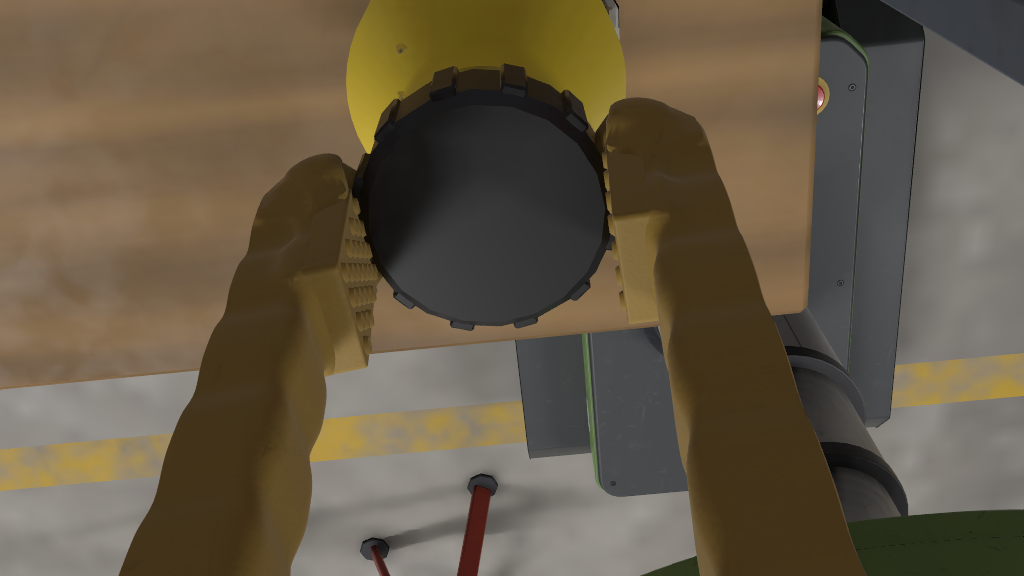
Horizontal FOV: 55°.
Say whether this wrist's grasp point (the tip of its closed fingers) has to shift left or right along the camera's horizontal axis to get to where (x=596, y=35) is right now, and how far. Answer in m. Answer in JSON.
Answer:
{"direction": "right", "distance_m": 0.023}

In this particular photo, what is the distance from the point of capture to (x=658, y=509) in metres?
1.615

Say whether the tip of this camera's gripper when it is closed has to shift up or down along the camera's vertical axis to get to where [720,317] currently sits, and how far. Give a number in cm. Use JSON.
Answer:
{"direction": "down", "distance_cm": 1.9}

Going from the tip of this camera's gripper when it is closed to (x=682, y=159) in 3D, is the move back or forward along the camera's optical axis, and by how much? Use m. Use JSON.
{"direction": "back", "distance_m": 0.020}

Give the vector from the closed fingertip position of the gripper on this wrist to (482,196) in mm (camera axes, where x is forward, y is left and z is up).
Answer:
(-10, 1, 0)

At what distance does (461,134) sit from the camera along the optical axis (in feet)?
0.517

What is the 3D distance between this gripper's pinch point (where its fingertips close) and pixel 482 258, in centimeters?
1.2

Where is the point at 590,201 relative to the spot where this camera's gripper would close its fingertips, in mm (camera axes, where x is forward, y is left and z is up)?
(-9, -18, -1)

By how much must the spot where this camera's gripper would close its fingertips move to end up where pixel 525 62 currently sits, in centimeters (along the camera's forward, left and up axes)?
(1.6, -0.7, 2.8)

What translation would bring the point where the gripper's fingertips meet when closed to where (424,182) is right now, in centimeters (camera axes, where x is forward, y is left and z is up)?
(-1.1, 1.0, 0.2)

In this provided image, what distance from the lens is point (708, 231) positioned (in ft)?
0.428

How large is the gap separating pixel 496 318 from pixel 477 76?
0.138 feet

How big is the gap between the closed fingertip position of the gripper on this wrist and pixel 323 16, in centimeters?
19.7

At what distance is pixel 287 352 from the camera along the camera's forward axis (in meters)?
0.123

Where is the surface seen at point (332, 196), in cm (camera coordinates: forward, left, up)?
(15.9, 2.9, 1.5)

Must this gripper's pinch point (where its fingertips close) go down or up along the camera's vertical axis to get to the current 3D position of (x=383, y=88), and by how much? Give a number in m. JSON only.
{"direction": "up", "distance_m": 0.027}

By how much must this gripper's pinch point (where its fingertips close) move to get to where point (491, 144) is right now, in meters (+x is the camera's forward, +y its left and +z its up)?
(-0.014, -0.001, 0.008)

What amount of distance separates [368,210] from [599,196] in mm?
39

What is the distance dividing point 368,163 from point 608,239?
0.043 metres

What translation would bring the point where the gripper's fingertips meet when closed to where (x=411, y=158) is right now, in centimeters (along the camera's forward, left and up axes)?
(-1.3, 1.2, 0.6)
